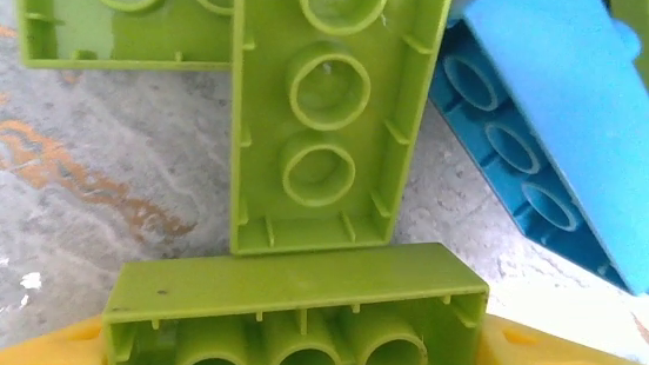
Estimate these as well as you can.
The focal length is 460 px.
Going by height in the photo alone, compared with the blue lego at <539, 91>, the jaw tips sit lower.
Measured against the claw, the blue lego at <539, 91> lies right.
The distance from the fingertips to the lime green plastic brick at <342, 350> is 1 cm.
